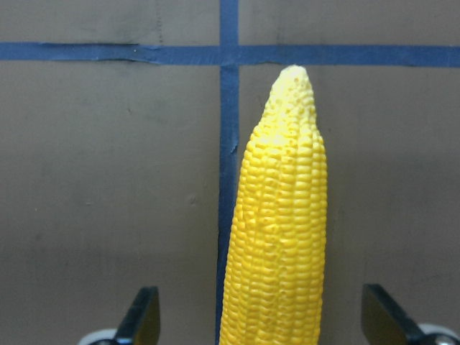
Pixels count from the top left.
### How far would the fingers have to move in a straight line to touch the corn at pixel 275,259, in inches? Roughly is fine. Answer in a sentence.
The corn at pixel 275,259 is located 1 inch from the end effector's fingertips.

